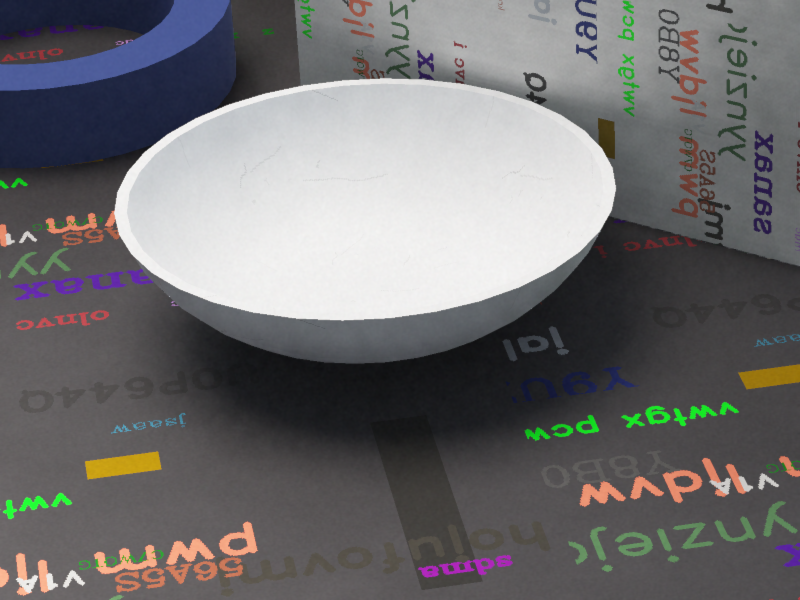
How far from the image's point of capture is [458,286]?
0.73m

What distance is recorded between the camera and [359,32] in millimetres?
784

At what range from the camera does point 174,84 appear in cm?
81.2

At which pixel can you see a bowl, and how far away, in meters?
[366, 216], 0.763 meters

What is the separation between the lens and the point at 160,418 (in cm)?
69.3

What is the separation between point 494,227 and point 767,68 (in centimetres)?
8.4

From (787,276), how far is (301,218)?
0.13m

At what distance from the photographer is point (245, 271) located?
74.3 cm

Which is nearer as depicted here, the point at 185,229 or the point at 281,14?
the point at 185,229

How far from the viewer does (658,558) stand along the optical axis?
2.084ft

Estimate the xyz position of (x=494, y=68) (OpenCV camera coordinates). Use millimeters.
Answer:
(25, -61, 764)

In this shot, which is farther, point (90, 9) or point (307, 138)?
point (90, 9)

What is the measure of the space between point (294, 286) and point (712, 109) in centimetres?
11.4

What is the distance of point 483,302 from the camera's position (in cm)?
67.3

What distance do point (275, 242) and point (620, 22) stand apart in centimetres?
10.6

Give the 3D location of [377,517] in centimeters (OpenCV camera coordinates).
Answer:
(-0.5, 4.9, 65.4)

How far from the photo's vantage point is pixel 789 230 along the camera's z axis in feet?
2.41

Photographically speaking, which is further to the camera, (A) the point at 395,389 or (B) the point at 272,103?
(B) the point at 272,103
